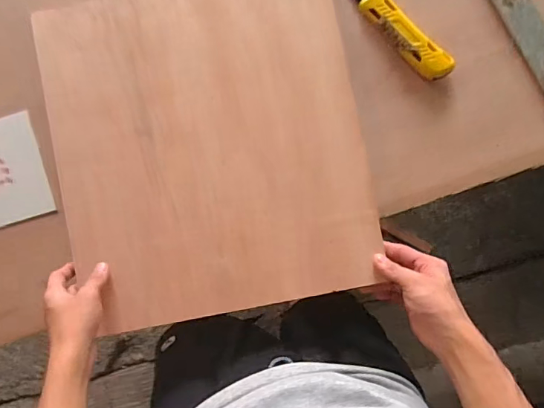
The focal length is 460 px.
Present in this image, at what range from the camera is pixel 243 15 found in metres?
0.561

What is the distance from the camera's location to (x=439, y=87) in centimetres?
58.1

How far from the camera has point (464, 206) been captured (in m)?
1.330

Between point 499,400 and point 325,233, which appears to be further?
point 325,233

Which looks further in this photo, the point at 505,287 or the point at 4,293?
the point at 505,287

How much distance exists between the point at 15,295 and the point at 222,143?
34.9 cm

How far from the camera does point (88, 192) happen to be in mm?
538

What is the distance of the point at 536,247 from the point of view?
1308 mm

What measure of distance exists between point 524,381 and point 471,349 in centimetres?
113.5

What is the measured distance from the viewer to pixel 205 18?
56.6 centimetres

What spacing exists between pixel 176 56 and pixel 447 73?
1.041ft

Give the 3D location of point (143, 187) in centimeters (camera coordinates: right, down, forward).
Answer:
(-15.1, -1.7, 53.5)

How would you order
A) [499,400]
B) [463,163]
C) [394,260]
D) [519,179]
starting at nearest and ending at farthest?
[499,400] → [394,260] → [463,163] → [519,179]

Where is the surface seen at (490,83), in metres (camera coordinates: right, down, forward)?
(0.260, -0.140, 0.576)

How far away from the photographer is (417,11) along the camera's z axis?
58.5cm

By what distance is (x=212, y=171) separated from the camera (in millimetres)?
540

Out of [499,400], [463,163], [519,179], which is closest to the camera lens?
[499,400]

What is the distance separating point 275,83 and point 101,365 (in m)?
1.111

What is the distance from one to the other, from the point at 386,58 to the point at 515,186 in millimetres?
895

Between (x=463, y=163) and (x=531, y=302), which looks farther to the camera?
(x=531, y=302)

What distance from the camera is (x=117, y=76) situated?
55.7 centimetres

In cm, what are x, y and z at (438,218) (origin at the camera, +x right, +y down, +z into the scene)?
(47.8, 4.7, 134.1)

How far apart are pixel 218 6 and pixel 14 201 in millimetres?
349
